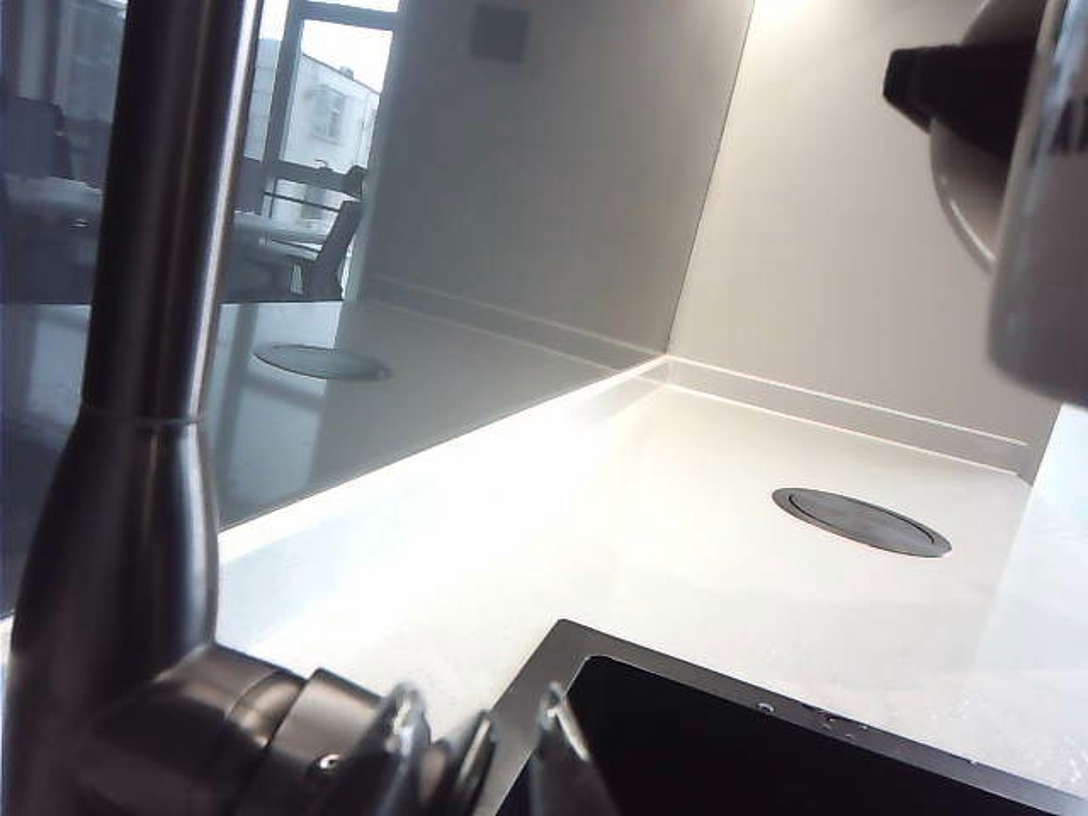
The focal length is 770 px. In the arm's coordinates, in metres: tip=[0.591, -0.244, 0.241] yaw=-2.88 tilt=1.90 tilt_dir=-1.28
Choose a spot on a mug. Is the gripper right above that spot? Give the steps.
Mug: pixel (1029, 189)
Spot straight below the gripper: below the picture
Offset right in the picture: about 0.068 m
Offset up in the picture: about 0.027 m
Picture right, in the arm's axes = (cos(yaw), sin(yaw)) = (cos(-2.88), sin(-2.88)) = (-0.966, -0.259)
Picture up, in the arm's axes = (-sin(yaw), cos(yaw)) = (0.259, -0.966)
Move = offset right * picture right + offset up * picture up = 0.068 * (-0.966, -0.259) + 0.027 * (0.259, -0.966) = (-0.059, -0.044) m
Goal = tip + move = (0.591, -0.244) + (-0.059, -0.044) = (0.532, -0.288) m
Length of the move = sqrt((-0.059)^2 + (-0.044)^2) = 0.074 m
Lined up (within 0.02 m)? 0.074 >= 0.02, so no
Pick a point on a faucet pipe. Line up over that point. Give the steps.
Faucet pipe: pixel (145, 376)
Spot straight below the gripper: below the picture
Offset right in the picture: about -0.076 m
Offset up in the picture: about 0.068 m
Picture right, in the arm's axes = (cos(yaw), sin(yaw)) = (cos(-2.88), sin(-2.88)) = (-0.966, -0.259)
Picture up, in the arm's axes = (-sin(yaw), cos(yaw)) = (0.259, -0.966)
Move = offset right * picture right + offset up * picture up = -0.076 * (-0.966, -0.259) + 0.068 * (0.259, -0.966) = (0.091, -0.046) m
Goal = tip + move = (0.591, -0.244) + (0.091, -0.046) = (0.682, -0.290) m
Length of the move = sqrt(0.091^2 + (-0.046)^2) = 0.102 m
Lined up before the move (within 0.02 m)? 0.102 >= 0.02, so no
